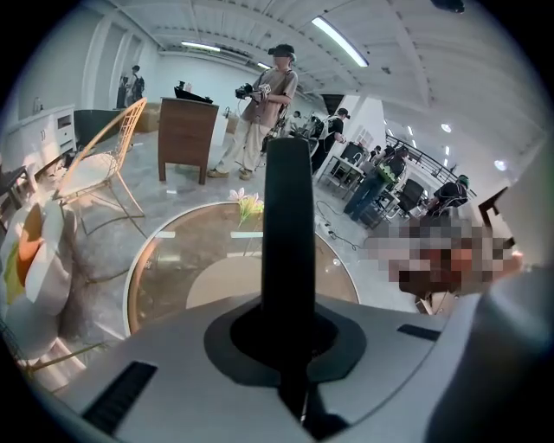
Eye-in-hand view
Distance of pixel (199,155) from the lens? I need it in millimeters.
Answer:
It's roughly 960 mm from the lens.
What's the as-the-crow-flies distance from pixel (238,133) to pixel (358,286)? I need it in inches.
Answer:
approx 80.7 in
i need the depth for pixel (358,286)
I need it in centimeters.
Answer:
The camera is 115.3 cm from pixel (358,286).
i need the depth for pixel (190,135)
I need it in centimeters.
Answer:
I'd say 81.9 cm.
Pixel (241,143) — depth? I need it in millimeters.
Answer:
Looks like 1271 mm.
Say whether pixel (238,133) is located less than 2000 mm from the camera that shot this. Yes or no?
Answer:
Yes.
